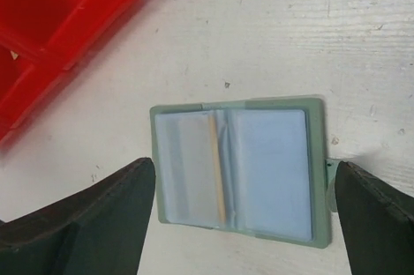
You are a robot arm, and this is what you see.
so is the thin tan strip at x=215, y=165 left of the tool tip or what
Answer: Yes.
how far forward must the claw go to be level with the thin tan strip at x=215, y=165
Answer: Around 0.088m forward.
